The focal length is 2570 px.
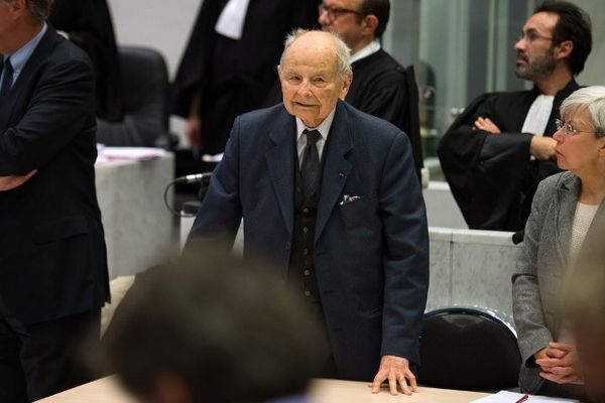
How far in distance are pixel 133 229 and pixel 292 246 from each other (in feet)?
24.3

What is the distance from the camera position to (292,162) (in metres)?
7.71

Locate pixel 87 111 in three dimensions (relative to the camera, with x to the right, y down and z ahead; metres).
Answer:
(-0.76, -0.32, 9.04)

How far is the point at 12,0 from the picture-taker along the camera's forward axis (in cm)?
873

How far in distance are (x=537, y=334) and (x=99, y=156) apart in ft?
24.2

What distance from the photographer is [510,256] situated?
9.95m

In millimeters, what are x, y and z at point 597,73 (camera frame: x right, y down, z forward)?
(1335, -582, 11648)

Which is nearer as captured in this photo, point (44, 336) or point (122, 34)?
point (44, 336)

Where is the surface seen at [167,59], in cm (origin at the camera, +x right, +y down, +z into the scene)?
(-113, -119, 2161)

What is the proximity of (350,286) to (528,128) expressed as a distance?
10.4 feet

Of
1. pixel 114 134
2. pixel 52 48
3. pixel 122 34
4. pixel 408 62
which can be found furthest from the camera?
pixel 122 34

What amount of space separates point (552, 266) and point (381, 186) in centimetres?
67

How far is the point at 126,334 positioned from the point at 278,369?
19 centimetres

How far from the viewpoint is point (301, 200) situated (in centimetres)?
771

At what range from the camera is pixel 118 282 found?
11883 millimetres

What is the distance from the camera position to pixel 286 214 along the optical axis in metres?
7.64

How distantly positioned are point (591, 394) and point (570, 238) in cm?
496

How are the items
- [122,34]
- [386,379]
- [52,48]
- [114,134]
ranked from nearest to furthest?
[386,379]
[52,48]
[114,134]
[122,34]

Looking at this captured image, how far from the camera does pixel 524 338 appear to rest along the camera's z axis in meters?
7.95

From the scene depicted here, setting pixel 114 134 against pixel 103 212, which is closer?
pixel 103 212

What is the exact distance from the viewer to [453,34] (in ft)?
45.1

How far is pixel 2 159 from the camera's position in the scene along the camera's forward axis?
857 centimetres

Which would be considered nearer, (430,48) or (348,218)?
(348,218)
